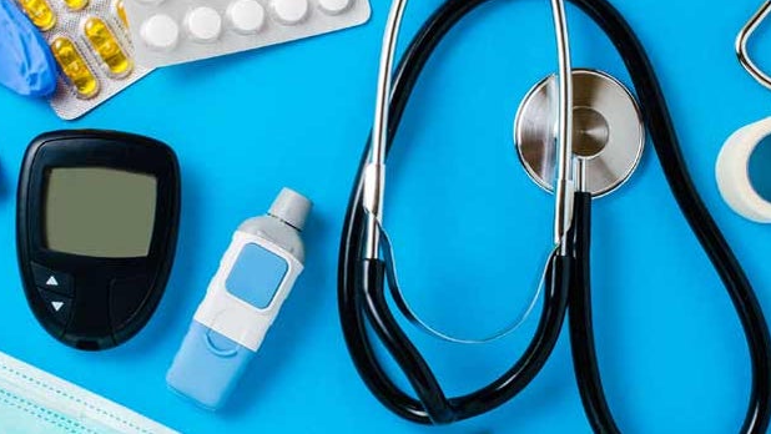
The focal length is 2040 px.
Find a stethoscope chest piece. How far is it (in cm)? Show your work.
Position in the image: (590, 132)
Endpoints: (514, 130), (643, 134)
Apparent size = sqrt((643 - 514)^2 + (134 - 130)^2) = 129 px
Real size: about 4.7 cm
Depth = focal length * real size / apparent size = 2040 * 4.7 / 129 = 74.3 cm
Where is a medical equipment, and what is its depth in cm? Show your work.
Position in the image: (241, 301)
Endpoints: (191, 397), (298, 195)
Apparent size = sqrt((298 - 191)^2 + (397 - 195)^2) = 229 px
Real size: about 8.1 cm
Depth = focal length * real size / apparent size = 2040 * 8.1 / 229 = 72.2 cm
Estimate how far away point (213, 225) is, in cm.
75.3
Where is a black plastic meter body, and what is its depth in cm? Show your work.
Position in the image: (95, 232)
Endpoints: (87, 348), (104, 131)
Apparent size = sqrt((104 - 87)^2 + (348 - 131)^2) = 218 px
Real size: about 7.8 cm
Depth = focal length * real size / apparent size = 2040 * 7.8 / 218 = 73.0 cm
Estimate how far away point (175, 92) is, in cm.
75.4
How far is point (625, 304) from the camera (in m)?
0.756
